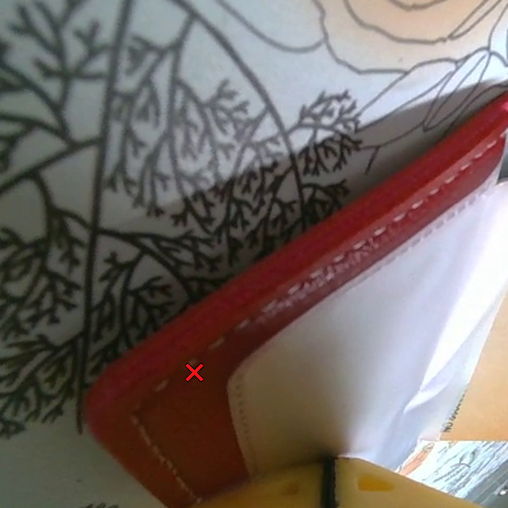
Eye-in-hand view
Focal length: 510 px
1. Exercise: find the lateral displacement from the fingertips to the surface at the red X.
Around 1.4 centimeters to the left.
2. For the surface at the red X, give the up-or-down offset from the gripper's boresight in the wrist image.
I'd say 4.1 centimeters up.
